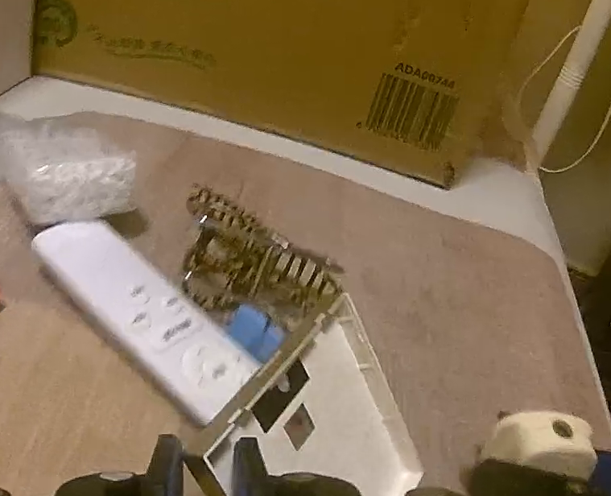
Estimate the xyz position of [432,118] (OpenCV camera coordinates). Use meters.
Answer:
(0.088, -0.088, 0.398)

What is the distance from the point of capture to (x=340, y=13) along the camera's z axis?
0.36 metres

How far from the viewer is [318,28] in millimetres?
368

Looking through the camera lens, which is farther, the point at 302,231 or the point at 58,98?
the point at 58,98

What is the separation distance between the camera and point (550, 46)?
2.728ft

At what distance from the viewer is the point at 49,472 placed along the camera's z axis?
0.18 meters

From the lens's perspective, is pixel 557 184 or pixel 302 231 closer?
pixel 302 231

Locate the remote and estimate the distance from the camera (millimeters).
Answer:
[146, 326], 230 millimeters

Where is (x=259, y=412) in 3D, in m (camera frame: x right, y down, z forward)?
(-0.012, 0.044, 0.158)

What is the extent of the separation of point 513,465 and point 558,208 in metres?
0.91

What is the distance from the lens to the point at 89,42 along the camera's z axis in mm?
385

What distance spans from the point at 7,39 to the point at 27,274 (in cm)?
19.1

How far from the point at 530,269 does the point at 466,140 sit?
0.10 meters

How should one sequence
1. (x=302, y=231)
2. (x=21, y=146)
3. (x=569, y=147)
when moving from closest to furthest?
(x=21, y=146), (x=302, y=231), (x=569, y=147)

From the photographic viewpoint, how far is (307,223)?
34.5 cm

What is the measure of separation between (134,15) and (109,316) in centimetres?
23.6

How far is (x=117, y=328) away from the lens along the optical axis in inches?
8.89

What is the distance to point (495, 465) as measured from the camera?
0.20 metres
